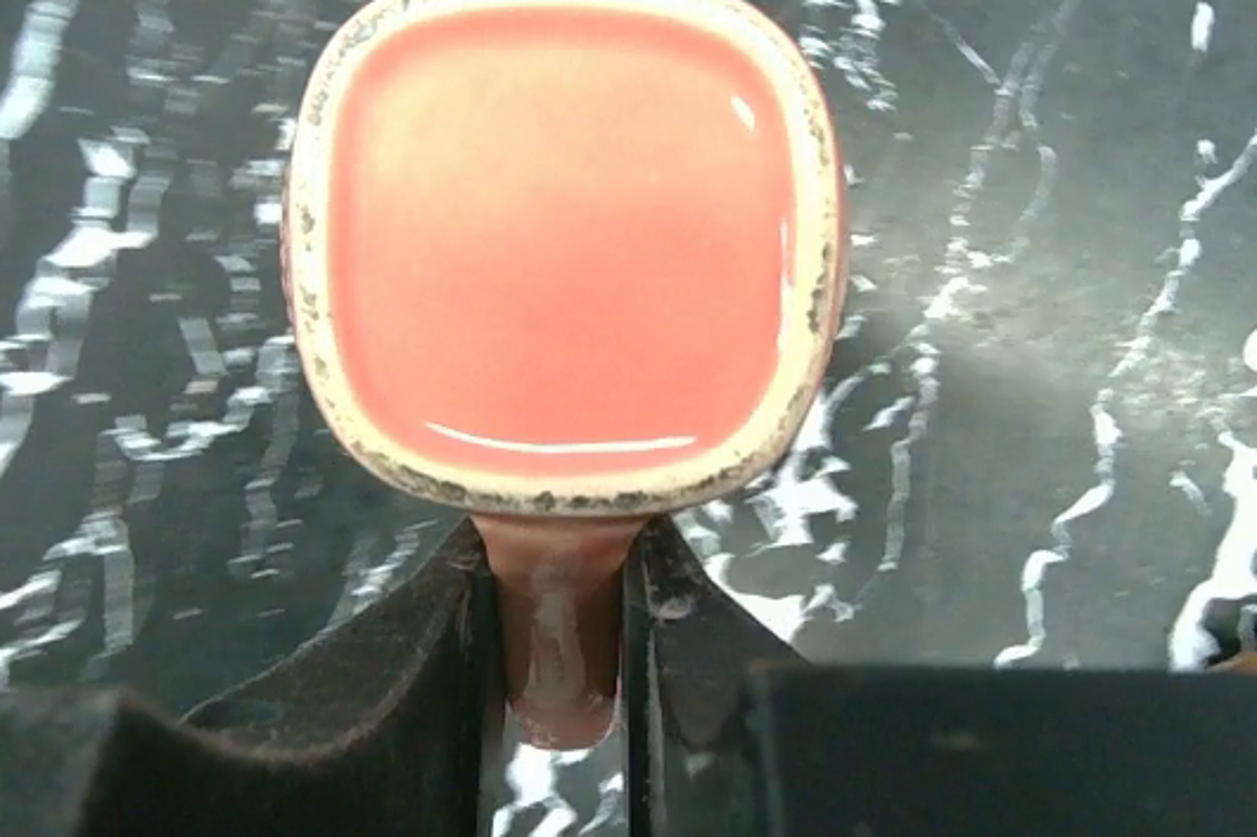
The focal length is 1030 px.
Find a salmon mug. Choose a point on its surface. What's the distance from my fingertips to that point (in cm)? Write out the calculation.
Where the fingertips would meet: at (563, 523), depth: about 14.9 cm
Salmon mug: at (563, 226), depth: about 9.2 cm
Ahead = object depth - fingertip depth = 9.2 - 14.9 = -5.7 cm
Right of the fingertips: about 0.3 cm
Down from the fingertips: about -3.3 cm
Straight-line distance = sqrt(ahead^2 + right^2 + down^2) = sqrt((-5.7)^2 + 0.3^2 + (-3.3)^2) = 6.6 cm
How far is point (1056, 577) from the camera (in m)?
0.244
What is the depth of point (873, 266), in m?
0.250
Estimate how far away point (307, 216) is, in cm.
9.3
